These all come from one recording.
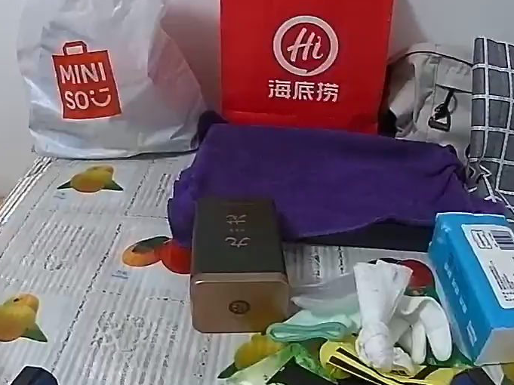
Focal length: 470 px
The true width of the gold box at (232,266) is 8 centimetres.
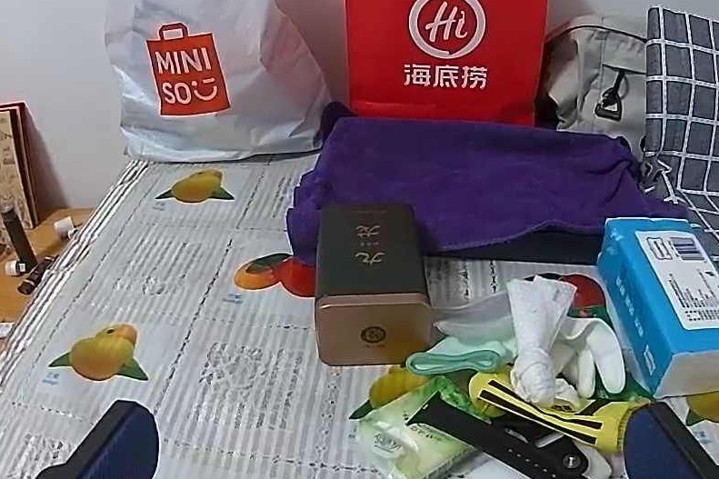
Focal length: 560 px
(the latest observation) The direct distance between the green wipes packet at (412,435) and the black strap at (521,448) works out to 7 centimetres.
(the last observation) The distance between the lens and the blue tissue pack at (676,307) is 38 centimetres.
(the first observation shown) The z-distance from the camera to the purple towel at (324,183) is 59 centimetres.
